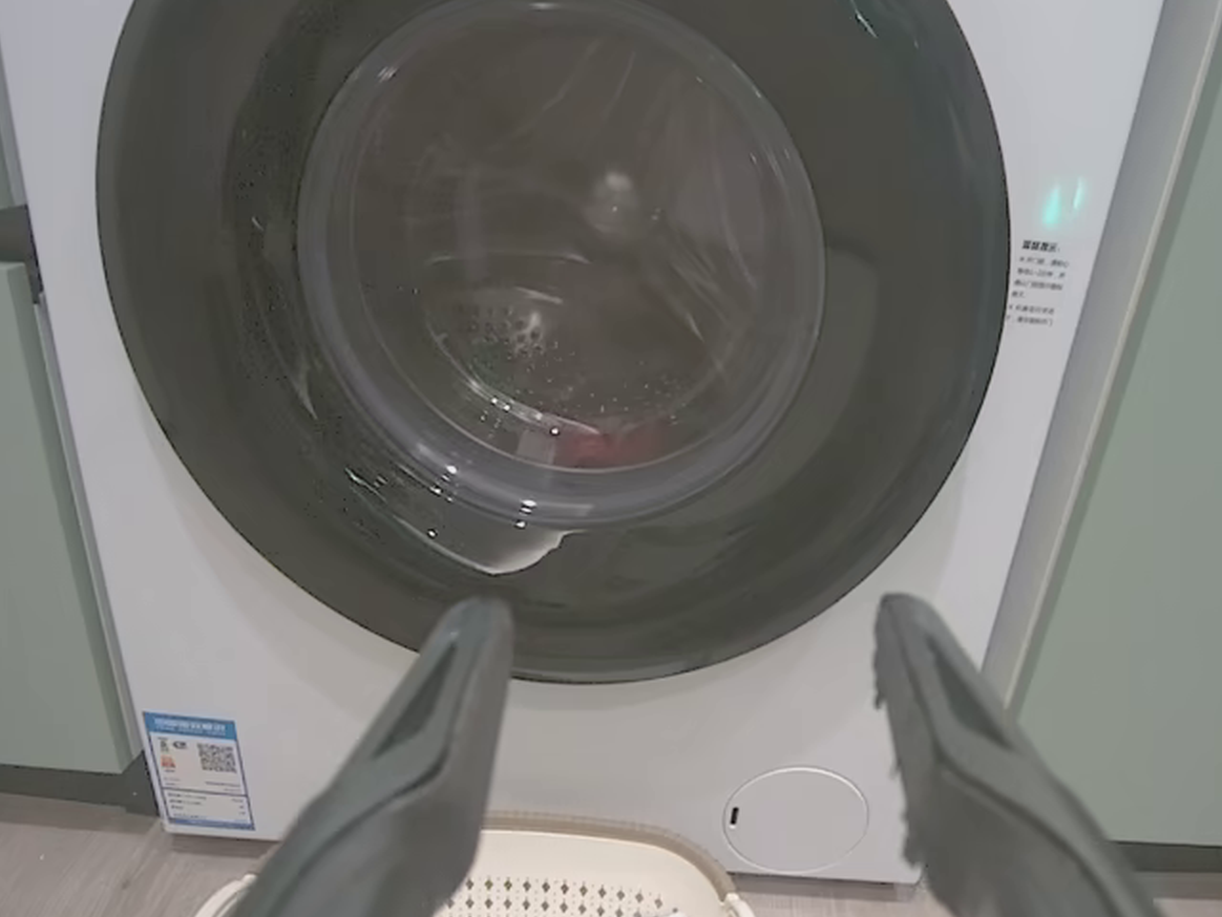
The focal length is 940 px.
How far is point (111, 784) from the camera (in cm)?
73.3
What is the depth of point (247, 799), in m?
0.724
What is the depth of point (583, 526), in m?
0.612
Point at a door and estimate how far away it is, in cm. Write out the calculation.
Location: (919, 295)
Edges: (107, 268), (1007, 268)
Span in the image = 1007 - 107 = 900 px
Actual span ≈ 48.9 cm
Distance from the camera = focal length * actual span / span in the image = 940 * 48.9 / 900 = 51.1 cm
